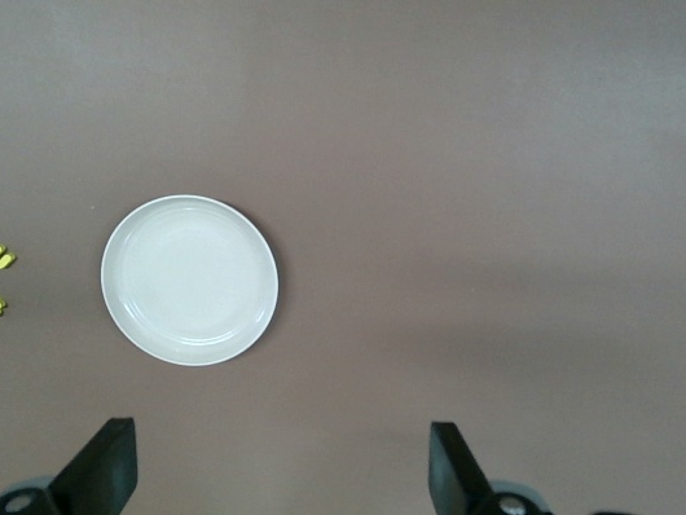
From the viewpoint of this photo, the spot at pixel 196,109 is 53.3 cm away.
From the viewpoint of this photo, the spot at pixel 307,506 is 65.4 cm away.
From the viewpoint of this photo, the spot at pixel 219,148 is 54.3 cm away.
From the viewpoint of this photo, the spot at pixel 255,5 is 51.1 cm away.
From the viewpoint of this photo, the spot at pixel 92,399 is 60.9 cm away.
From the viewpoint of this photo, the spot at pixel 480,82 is 53.8 cm away.
